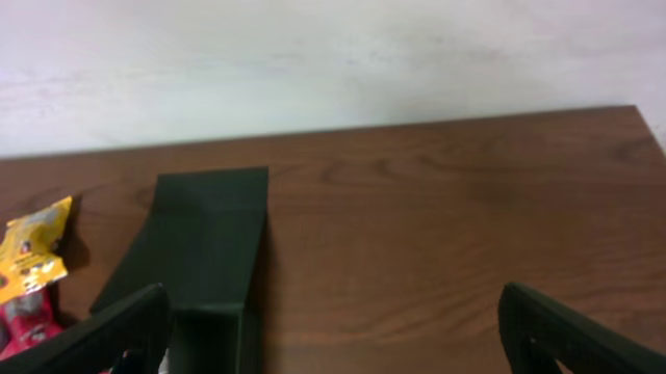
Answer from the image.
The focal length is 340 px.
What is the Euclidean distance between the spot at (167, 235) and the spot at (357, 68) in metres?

0.392

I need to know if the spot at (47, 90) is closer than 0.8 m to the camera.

yes

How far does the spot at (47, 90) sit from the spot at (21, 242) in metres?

0.243

